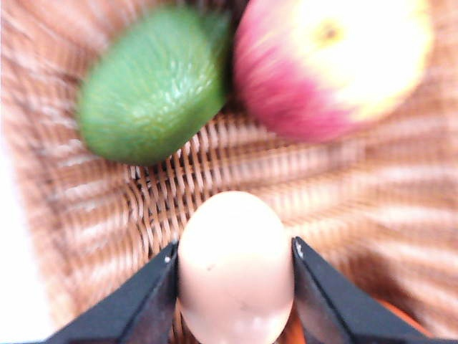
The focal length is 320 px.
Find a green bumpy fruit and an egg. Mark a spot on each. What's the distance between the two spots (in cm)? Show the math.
Green bumpy fruit: pixel (156, 86), depth ≈ 13.5 cm
Egg: pixel (236, 276), depth ≈ 9.8 cm
Gap in the image plane ≈ 7.5 cm
Depth gap = 13.5 - 9.8 = 3.7 cm
Distance = √(gap in the image plane² + depth gap²) = √(7.5² + 3.7²) = 8.4 cm
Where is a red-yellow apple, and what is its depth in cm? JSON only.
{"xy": [323, 67], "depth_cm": 11.6}
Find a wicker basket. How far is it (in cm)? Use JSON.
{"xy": [369, 196], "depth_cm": 18.5}
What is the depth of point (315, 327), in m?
0.092
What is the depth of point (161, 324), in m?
0.096
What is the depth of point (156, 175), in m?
0.191
